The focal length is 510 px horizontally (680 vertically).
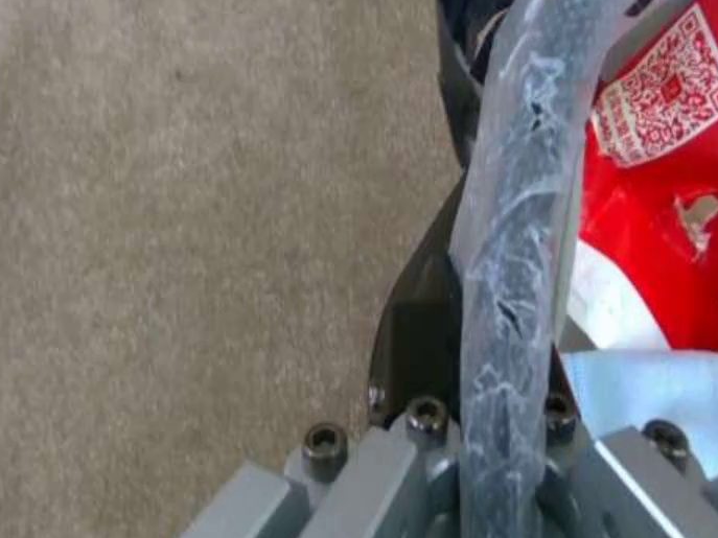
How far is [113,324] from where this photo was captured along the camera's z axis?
40.3 cm

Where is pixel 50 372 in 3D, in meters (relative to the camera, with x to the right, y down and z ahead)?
(-0.221, 0.057, 0.390)

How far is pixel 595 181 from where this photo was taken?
0.176 meters

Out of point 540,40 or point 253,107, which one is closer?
point 540,40

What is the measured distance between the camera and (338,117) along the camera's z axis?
0.470 meters

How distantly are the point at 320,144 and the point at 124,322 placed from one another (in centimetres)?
19.0

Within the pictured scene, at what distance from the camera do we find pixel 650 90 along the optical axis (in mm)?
155

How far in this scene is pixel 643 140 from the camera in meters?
0.160

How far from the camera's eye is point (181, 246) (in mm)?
425

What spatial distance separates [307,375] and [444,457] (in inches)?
12.29

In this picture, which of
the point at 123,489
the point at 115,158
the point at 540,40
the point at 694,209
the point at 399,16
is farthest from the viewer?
the point at 399,16

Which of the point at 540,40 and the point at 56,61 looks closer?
the point at 540,40

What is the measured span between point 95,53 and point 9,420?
239 mm

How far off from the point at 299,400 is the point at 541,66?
33.2 cm

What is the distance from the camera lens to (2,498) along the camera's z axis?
0.364m

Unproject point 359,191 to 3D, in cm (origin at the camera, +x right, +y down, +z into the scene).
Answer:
(0.1, -5.0, 45.0)

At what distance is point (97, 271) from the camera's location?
414 mm

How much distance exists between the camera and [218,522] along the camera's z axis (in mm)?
78

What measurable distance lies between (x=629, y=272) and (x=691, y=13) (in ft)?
0.211

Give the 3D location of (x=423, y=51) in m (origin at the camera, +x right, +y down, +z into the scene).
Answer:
(0.064, -0.158, 0.500)

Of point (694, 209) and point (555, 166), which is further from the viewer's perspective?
point (694, 209)

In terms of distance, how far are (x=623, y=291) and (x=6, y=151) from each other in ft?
1.525

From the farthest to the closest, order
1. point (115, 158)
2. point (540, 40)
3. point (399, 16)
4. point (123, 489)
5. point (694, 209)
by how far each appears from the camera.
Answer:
point (399, 16) → point (115, 158) → point (123, 489) → point (694, 209) → point (540, 40)
